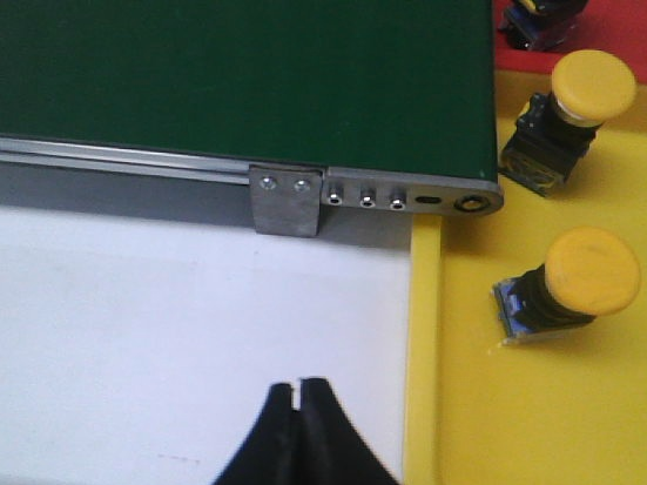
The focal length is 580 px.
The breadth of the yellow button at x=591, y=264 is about 3.6 cm.
